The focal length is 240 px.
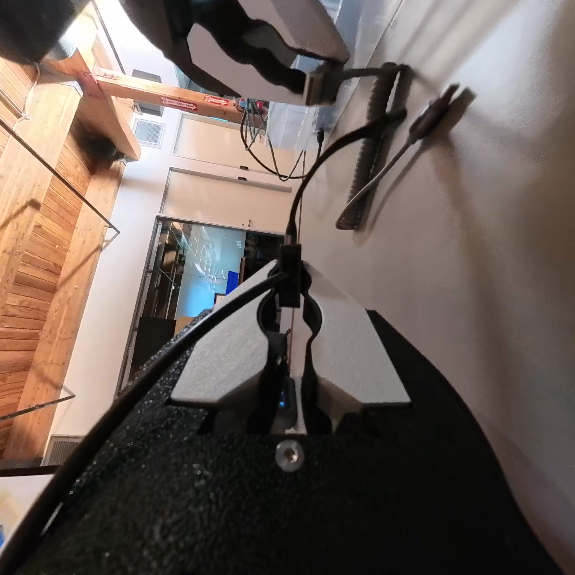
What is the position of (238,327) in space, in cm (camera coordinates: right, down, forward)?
(-1.8, 1.4, 8.7)

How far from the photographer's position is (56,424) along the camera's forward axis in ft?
10.246

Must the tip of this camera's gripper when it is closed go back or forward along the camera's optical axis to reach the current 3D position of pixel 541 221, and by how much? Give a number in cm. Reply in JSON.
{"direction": "back", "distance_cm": 6.3}

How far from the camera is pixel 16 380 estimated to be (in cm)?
296.3

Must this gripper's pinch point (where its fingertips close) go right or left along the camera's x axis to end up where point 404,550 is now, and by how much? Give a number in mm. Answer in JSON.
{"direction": "right", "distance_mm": 18}

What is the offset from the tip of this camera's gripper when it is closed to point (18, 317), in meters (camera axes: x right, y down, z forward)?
(-3.209, 0.377, 2.721)

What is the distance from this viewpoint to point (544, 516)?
0.256 ft

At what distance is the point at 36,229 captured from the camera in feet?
9.782

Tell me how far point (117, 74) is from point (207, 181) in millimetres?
1691

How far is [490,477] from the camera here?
0.164 ft

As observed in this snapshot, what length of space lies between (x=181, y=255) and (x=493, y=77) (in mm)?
4353

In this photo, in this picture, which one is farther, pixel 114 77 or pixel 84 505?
pixel 114 77

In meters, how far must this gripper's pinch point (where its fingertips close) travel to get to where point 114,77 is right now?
4.339

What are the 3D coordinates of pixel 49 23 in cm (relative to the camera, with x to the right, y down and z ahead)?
(-12.7, -14.1, 12.9)

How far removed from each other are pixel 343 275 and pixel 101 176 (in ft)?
16.555

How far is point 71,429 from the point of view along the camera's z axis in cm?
314.2

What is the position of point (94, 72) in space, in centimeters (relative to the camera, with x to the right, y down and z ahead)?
(-231.0, -256.7, 288.2)

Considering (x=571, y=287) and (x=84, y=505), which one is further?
(x=571, y=287)

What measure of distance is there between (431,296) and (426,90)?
14.3cm

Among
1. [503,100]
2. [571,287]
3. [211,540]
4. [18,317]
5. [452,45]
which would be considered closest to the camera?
[211,540]

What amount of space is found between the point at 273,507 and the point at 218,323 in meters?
0.057

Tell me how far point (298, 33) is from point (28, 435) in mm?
4727

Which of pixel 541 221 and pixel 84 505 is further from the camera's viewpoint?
pixel 541 221

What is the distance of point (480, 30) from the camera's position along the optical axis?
0.414 ft

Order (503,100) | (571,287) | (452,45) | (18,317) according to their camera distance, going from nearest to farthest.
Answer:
1. (571,287)
2. (503,100)
3. (452,45)
4. (18,317)

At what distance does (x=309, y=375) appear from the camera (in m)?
0.077

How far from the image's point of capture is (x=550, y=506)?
0.253 feet
